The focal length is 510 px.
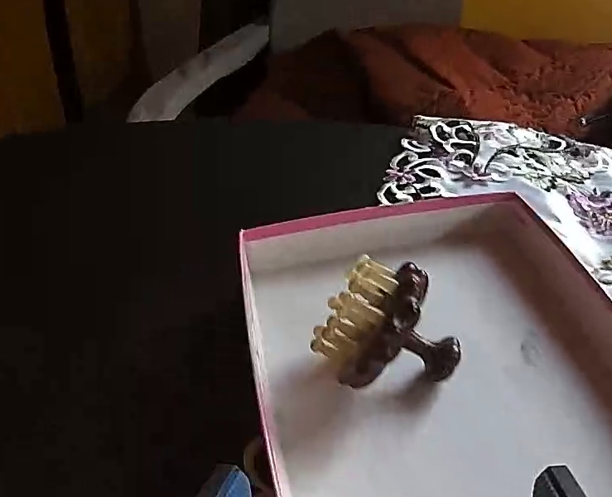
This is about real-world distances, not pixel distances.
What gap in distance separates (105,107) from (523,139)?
1129mm

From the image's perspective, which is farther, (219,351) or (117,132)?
(117,132)

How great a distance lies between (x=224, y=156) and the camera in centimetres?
47.6

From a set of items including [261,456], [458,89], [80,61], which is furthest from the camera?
[80,61]

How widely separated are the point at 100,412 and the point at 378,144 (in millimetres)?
338

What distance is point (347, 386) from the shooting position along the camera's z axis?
248 millimetres

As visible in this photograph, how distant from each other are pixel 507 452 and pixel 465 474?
0.079ft

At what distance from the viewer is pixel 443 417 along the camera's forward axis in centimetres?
22.7

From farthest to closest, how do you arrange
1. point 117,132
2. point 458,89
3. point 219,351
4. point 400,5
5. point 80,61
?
point 80,61 > point 400,5 > point 458,89 > point 117,132 > point 219,351

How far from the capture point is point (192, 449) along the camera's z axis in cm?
22.9

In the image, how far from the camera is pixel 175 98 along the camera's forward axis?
71.2 centimetres

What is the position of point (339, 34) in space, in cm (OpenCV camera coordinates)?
(4.6, -37.5, 83.6)

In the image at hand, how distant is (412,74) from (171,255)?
1.654 ft

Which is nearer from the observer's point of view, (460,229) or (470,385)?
(470,385)

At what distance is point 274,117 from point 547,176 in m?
0.47

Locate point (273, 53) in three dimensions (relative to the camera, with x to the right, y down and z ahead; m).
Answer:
(-0.078, -0.411, 1.019)

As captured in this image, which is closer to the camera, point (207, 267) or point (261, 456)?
point (261, 456)

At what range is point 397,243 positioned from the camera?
0.33 meters

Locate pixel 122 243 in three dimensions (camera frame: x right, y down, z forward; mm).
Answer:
(-141, -8, 375)

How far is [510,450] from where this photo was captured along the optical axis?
0.21m

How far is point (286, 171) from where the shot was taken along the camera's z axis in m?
0.44

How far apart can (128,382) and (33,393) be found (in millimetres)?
65

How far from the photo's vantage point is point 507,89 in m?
0.69
